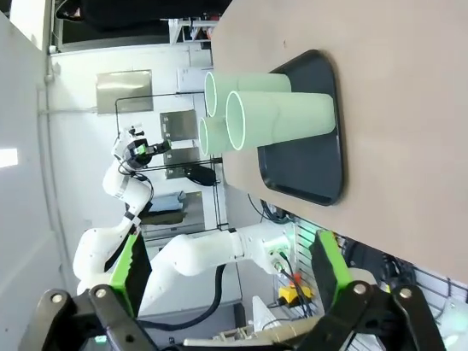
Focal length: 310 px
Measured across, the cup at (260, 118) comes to 7.0 cm.
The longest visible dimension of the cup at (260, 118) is 17.2 cm.
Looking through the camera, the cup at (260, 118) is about 41.6 cm away.
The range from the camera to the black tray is 59.0 cm.
